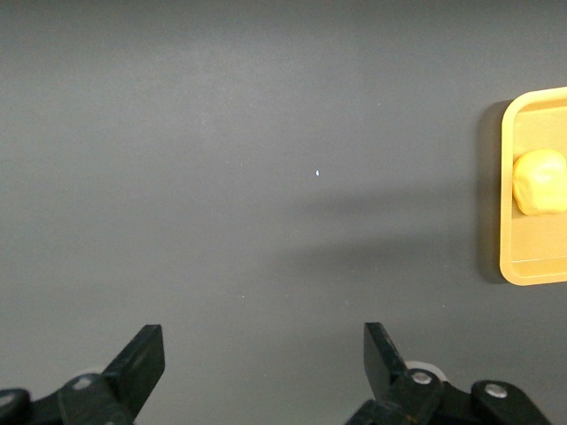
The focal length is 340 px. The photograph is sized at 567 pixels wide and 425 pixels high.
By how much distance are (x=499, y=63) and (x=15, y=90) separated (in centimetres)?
64.3

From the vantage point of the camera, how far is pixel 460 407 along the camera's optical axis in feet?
0.323

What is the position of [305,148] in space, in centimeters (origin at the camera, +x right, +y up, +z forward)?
(2.6, 9.3, 47.0)

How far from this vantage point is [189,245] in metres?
0.507

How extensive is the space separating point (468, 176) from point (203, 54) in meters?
0.394

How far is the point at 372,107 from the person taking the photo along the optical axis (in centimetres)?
45.6

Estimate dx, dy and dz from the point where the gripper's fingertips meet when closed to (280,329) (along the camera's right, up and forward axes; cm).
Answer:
(0.1, -11.5, 37.0)

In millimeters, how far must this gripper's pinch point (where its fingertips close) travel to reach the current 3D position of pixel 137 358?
60

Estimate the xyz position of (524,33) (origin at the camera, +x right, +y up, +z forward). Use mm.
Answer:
(301, 232, 431)

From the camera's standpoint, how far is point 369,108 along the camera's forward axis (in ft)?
1.497

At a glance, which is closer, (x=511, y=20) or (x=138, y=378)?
(x=138, y=378)

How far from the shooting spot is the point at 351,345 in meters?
0.538

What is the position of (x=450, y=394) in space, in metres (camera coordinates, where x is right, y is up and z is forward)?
(0.050, -0.054, 0.103)

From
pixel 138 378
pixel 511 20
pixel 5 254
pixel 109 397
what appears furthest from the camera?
pixel 5 254

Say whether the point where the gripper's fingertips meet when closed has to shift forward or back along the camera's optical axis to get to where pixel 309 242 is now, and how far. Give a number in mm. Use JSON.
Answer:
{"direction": "forward", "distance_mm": 337}

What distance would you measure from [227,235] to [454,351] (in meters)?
0.397

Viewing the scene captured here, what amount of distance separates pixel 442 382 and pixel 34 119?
0.570 meters

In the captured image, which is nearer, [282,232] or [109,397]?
[109,397]

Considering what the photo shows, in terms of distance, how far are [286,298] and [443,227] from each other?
9.91 inches

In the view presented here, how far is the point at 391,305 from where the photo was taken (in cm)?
52.0

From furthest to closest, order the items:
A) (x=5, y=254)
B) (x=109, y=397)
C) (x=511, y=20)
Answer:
(x=5, y=254)
(x=511, y=20)
(x=109, y=397)

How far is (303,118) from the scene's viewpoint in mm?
461

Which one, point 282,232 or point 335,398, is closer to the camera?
point 282,232

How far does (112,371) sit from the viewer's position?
4.53 inches

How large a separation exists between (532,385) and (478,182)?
1.143 feet

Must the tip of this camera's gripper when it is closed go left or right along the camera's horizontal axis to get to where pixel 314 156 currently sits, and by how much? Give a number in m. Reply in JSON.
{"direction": "right", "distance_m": 0.050}

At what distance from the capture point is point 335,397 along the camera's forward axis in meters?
0.560
